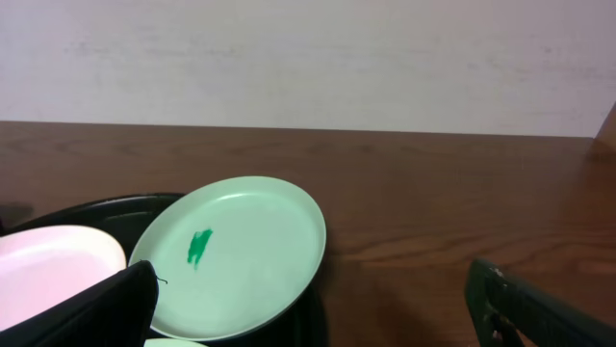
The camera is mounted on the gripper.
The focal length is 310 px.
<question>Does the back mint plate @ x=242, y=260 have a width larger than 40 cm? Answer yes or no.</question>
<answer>no</answer>
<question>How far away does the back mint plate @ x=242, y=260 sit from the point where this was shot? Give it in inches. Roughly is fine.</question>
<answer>12 in</answer>
